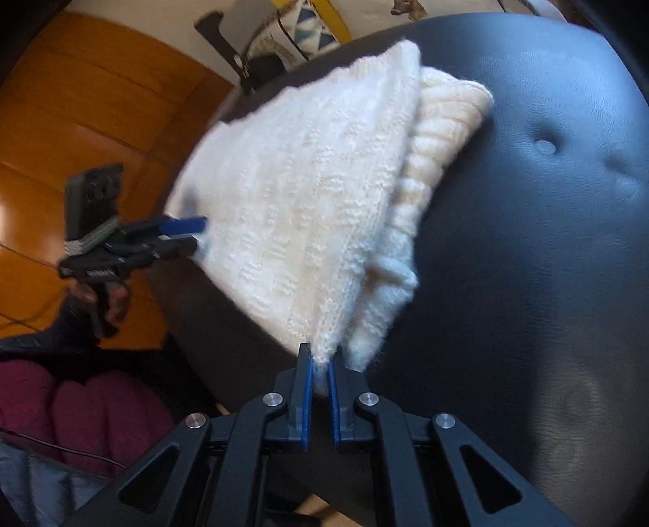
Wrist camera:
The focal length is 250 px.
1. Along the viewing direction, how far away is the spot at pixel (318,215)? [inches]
4.7 inches
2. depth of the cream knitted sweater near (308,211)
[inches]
4.9 inches
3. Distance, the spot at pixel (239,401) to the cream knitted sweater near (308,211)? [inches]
6.2 inches
